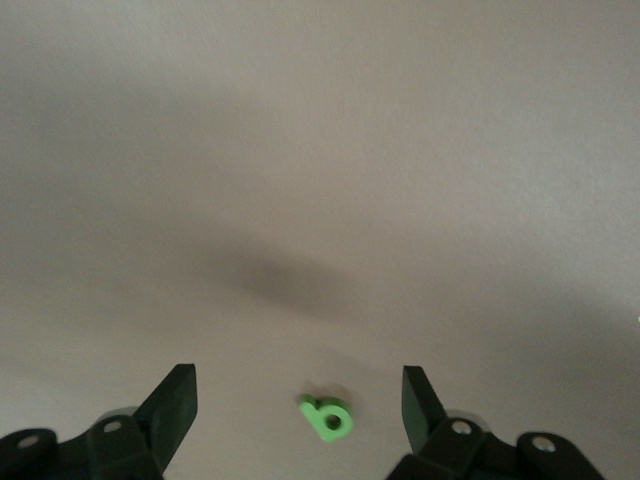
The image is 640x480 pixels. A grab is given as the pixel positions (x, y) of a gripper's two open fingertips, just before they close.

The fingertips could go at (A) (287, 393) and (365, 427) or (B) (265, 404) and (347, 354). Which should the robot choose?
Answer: A

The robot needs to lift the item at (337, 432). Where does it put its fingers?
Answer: [[298, 426], [360, 393]]

